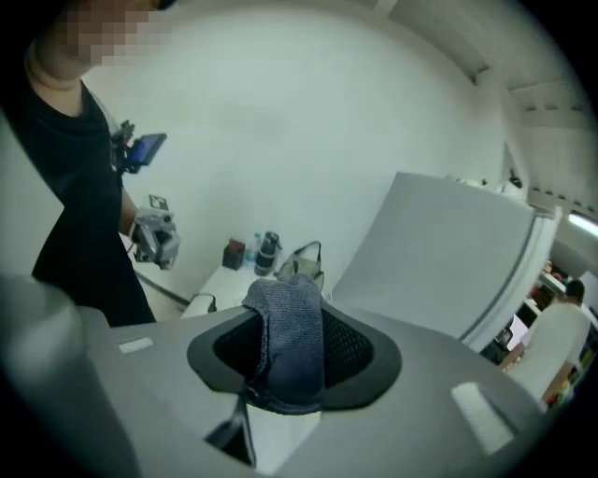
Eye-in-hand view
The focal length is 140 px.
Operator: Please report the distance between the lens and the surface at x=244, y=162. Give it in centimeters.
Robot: 54.9 cm
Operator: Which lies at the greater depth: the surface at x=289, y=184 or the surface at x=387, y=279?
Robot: The surface at x=289, y=184
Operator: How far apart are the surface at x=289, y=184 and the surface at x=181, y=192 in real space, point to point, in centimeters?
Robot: 56.2 cm
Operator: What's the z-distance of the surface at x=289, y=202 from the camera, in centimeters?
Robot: 60.7 cm
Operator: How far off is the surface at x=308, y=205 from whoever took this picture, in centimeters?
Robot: 61.3 cm
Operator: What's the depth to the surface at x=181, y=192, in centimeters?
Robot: 58.9 cm
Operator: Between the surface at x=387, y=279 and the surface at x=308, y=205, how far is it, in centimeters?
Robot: 42.2 cm
